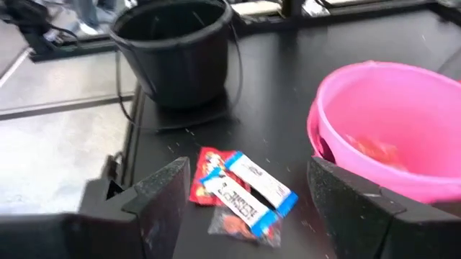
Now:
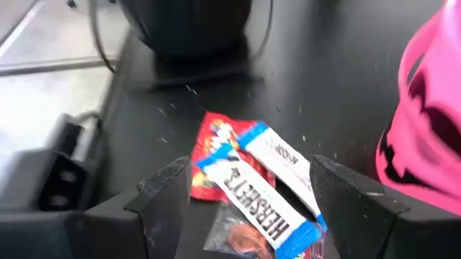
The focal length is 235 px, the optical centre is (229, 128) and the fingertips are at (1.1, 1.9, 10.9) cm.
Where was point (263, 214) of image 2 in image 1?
[242, 207]
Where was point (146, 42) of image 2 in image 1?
[153, 97]
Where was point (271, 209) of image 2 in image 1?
[247, 204]
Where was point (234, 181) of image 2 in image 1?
[224, 190]
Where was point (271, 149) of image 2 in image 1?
[246, 168]
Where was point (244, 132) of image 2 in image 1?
[228, 158]
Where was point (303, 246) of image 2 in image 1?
[267, 224]
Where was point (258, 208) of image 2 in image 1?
[240, 204]
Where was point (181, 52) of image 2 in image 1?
[180, 105]
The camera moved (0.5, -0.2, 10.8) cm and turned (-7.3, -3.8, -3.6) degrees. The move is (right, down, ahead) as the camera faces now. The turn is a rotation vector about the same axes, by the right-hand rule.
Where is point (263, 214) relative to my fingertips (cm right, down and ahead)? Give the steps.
In image 1: (242, 207)
Lens distortion: small
With the camera's turn undone = (242, 207) rotated by (7.3, 3.8, 3.6) degrees = (253, 176)
Shift in y = 176 - 214 = -38 px
Pixels from centre = 176 - 128 = 48 px
Depth = (focal length * move down - pixels from centre * move ahead) / shift = (235 * (-0.2) - 48 * 10.8) / (-38) = (-47 - 518.4) / (-38) = -565.4 / (-38) = 14.9 cm
Right of the camera = (x - centre x) * depth / focal length = (263 - 229) * 14.9 / 235 = 2.2 cm
Down from the camera = (y - centre y) * depth / focal length = (214 - 128) * 14.9 / 235 = 5.5 cm
From the fingertips = (right, down, depth) - fingertips = (2.2, 5.5, 14.9) - (1.1, 1.9, 10.9) = (1.1, 3.6, 4.0) cm
Would the fingertips close on that exact spot? no
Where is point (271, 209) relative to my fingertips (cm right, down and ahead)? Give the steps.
In image 1: (247, 204)
Lens distortion: small
With the camera's turn undone = (247, 204) rotated by (7.3, 3.8, 3.6) degrees = (258, 174)
Shift in y = 174 - 209 = -35 px
Pixels from centre = 174 - 128 = 46 px
Depth = (focal length * move down - pixels from centre * move ahead) / shift = (235 * (-0.2) - 46 * 10.8) / (-35) = (-47 - 496.8) / (-35) = -543.8 / (-35) = 15.5 cm
Right of the camera = (x - centre x) * depth / focal length = (271 - 229) * 15.5 / 235 = 2.8 cm
Down from the camera = (y - centre y) * depth / focal length = (209 - 128) * 15.5 / 235 = 5.3 cm
From the fingertips = (right, down, depth) - fingertips = (2.8, 5.3, 15.5) - (1.1, 1.9, 10.9) = (1.7, 3.4, 4.6) cm
Would the fingertips close on that exact spot? no
